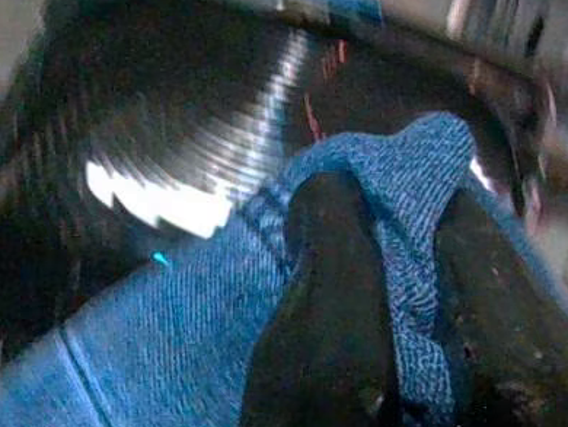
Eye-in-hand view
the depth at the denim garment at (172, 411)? Approximately 10.0 cm.
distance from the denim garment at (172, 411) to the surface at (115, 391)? Approximately 1.2 cm.
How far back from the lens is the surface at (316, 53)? Approximately 63.4 cm.
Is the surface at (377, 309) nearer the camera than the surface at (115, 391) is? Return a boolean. True
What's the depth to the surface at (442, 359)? Approximately 6.8 cm.
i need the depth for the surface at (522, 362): Approximately 5.9 cm.
